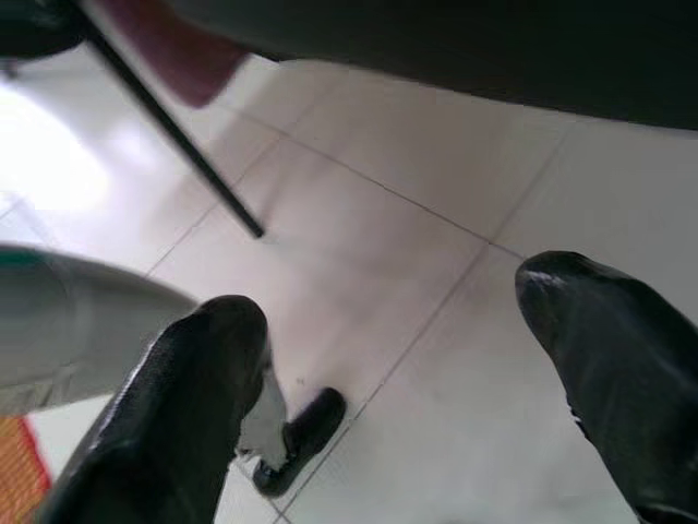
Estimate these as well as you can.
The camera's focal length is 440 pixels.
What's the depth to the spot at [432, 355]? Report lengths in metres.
0.748 m
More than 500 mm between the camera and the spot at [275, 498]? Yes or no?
yes
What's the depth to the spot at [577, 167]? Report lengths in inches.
35.0 in
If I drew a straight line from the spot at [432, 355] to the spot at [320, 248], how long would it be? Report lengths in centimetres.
30.0 cm
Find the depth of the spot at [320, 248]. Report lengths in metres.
0.879 m
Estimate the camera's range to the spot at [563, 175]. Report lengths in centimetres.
88.4 cm
